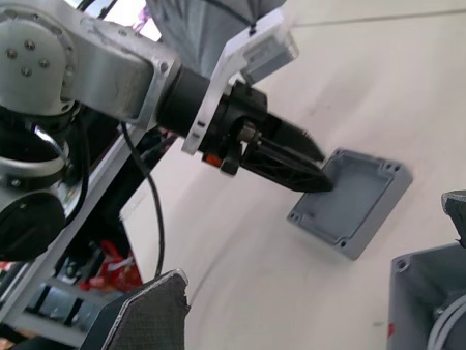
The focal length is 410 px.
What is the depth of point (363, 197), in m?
0.288
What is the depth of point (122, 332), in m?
0.074
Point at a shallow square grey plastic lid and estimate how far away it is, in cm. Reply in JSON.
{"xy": [346, 215], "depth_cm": 28.7}
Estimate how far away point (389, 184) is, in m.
0.272
